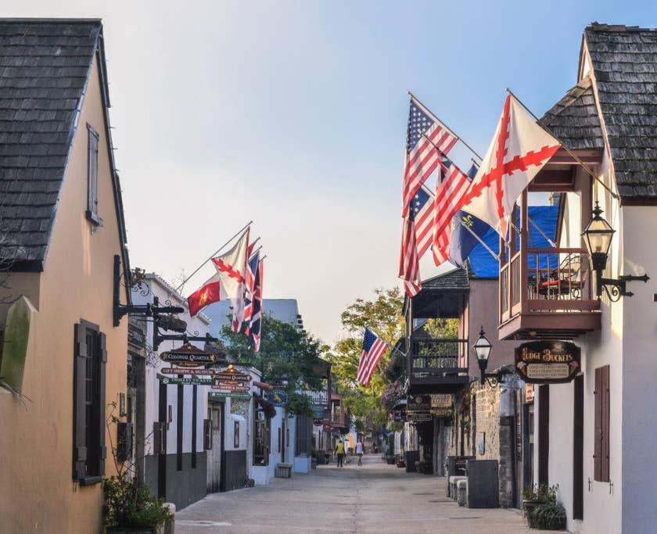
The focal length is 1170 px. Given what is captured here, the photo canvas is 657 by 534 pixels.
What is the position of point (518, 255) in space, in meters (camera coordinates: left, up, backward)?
(-2.65, 0.16, -16.28)

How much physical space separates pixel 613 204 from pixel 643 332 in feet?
5.91

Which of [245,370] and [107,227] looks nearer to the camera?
[107,227]

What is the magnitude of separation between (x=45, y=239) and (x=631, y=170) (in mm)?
7405

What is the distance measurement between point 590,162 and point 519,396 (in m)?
9.06

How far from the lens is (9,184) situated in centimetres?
1305

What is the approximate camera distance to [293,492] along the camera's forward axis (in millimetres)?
33250

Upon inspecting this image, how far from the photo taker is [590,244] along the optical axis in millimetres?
14156

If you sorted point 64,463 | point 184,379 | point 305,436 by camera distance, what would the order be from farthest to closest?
point 305,436 > point 184,379 > point 64,463

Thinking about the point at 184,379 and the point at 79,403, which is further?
the point at 184,379

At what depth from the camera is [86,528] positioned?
14469mm

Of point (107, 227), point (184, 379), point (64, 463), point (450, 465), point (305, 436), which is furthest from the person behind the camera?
point (305, 436)

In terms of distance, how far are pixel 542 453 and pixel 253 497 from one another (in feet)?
34.9

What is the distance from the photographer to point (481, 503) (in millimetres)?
25078

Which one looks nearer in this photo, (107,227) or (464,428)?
(107,227)

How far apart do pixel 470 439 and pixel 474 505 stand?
8.23 meters

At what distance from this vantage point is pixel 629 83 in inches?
636

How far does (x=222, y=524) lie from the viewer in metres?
20.7

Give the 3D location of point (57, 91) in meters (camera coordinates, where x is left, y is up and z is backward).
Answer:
(3.29, 2.14, -14.16)

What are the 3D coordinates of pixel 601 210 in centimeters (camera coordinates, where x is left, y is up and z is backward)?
(-336, 69, -1435)

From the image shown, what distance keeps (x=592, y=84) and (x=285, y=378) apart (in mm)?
30232

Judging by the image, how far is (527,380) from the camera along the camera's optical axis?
1675 centimetres

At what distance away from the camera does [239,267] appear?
2303 centimetres
